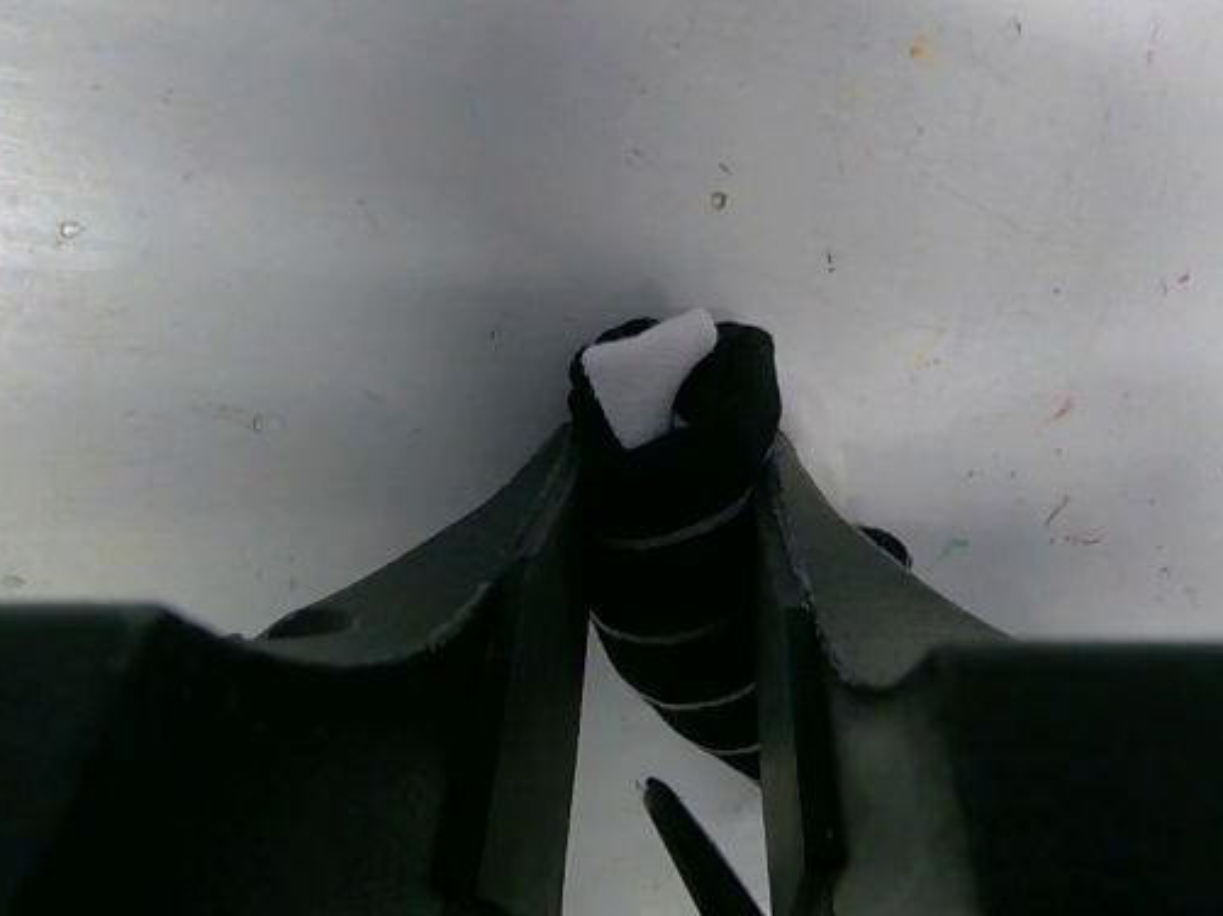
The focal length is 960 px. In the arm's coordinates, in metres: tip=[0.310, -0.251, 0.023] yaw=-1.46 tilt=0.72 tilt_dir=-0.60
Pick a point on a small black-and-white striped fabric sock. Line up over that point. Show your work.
Small black-and-white striped fabric sock: at (678, 439)
Going straight down, the gripper lands at: (677, 450)
Error right in the image ≈ -0.007 m
Error up in the image ≈ 0.009 m
Image right, in the arm's axes = (cos(yaw), sin(yaw)) = (cos(-1.46), sin(-1.46)) = (0.111, -0.994)
Image up, in the arm's axes = (-sin(yaw), cos(yaw)) = (0.994, 0.111)
Move = error right × image right + error up × image up = -0.007 × (0.111, -0.994) + 0.009 × (0.994, 0.111) = (0.008, 0.008) m
Goal = tip + move = (0.310, -0.251) + (0.008, 0.008) = (0.318, -0.243) m
Distance to move = √(0.008² + 0.008²) = 0.011 m
Lined up already (within 0.02 m)? 0.011 < 0.02, so yes
